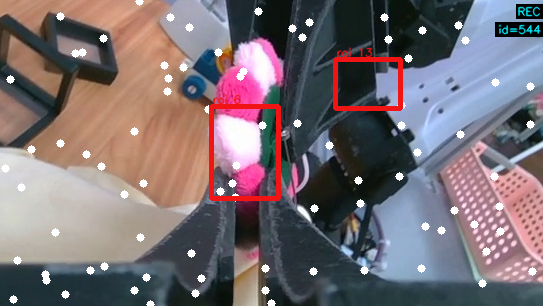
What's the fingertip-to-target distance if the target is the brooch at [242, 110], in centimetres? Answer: 2.9 centimetres
